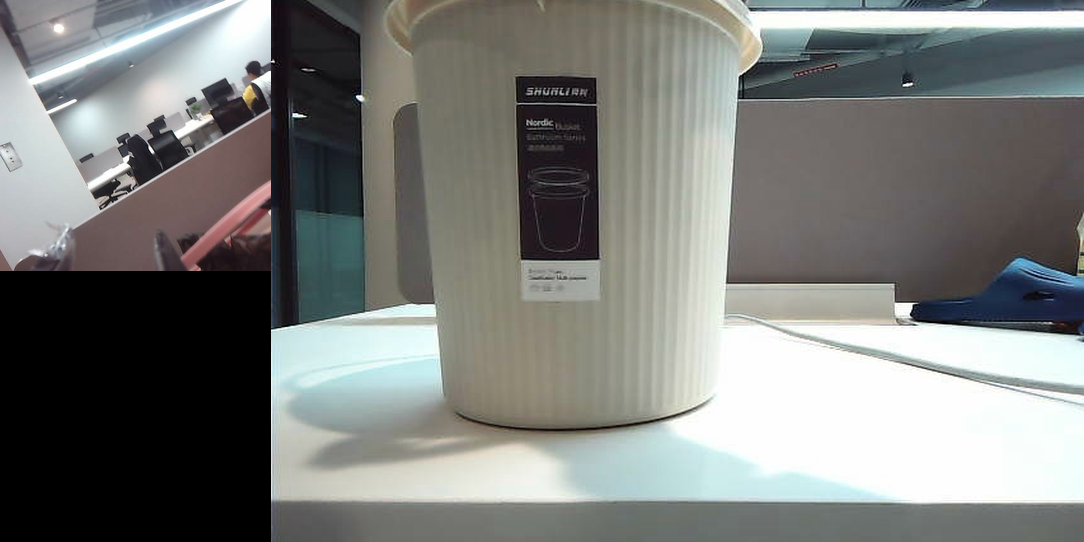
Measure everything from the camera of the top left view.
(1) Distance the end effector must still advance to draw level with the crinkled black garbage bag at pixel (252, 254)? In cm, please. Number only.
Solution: 16.2
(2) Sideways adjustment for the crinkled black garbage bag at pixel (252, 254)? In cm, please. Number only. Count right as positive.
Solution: 16.1
